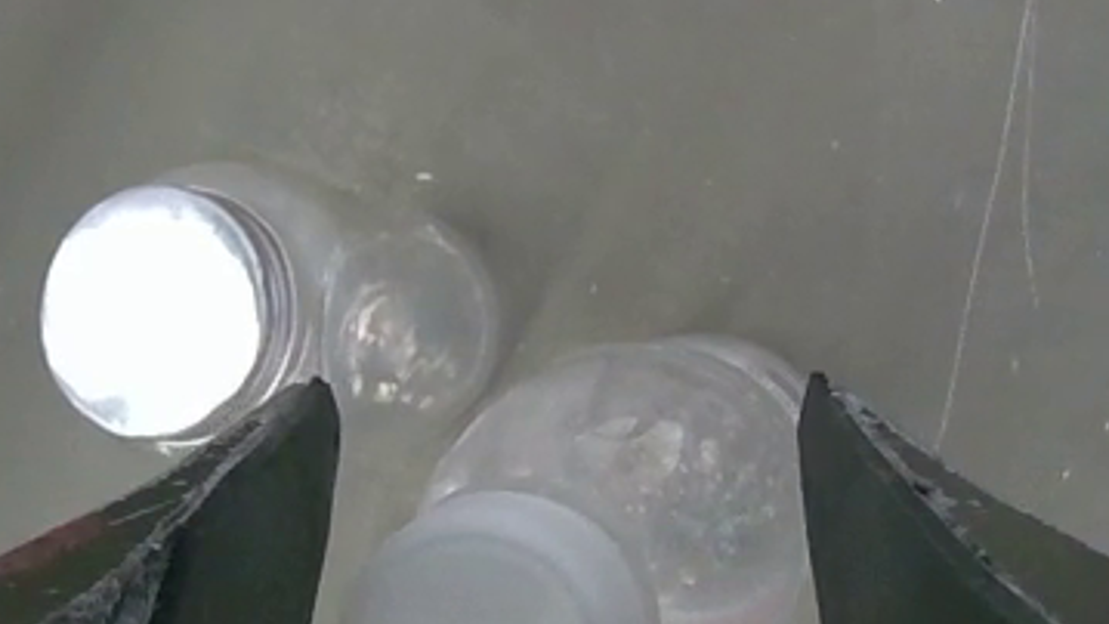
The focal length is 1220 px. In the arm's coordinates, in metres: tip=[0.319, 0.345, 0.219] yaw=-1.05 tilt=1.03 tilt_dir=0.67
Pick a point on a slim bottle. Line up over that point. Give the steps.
Slim bottle: pixel (217, 282)
Where the gripper would land: (744, 411)
Offset right in the picture ≈ -0.090 m
Offset up in the picture ≈ 0.025 m
Picture right, in the arm's axes = (cos(yaw), sin(yaw)) = (cos(-1.05), sin(-1.05)) = (0.498, -0.867)
Picture up, in the arm's axes = (-sin(yaw), cos(yaw)) = (0.867, 0.498)
Move = offset right × picture right + offset up × picture up = -0.090 × (0.498, -0.867) + 0.025 × (0.867, 0.498) = (-0.023, 0.090) m
New position = tip + move = (0.319, 0.345) + (-0.023, 0.090) = (0.296, 0.435) m
Distance to move = √((-0.023)² + 0.090²) = 0.093 m
Lined up before the move (within 0.02 m)? 0.093 ≥ 0.02, so no
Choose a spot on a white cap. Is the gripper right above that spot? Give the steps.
White cap: pixel (498, 622)
Where the gripper would land: (744, 411)
Offset right in the picture ≈ -0.002 m
Offset up in the picture ≈ -0.021 m
Picture right, in the arm's axes = (cos(yaw), sin(yaw)) = (cos(-1.05), sin(-1.05)) = (0.498, -0.867)
Picture up, in the arm's axes = (-sin(yaw), cos(yaw)) = (0.867, 0.498)
Move = offset right × picture right + offset up × picture up = -0.002 × (0.498, -0.867) + (-0.021) × (0.867, 0.498) = (-0.019, -0.009) m
New position = tip + move = (0.319, 0.345) + (-0.019, -0.009) = (0.300, 0.336) m
Distance to move = √((-0.019)² + (-0.009)²) = 0.021 m
Lined up (within 0.02 m)? 0.021 ≥ 0.02, so no
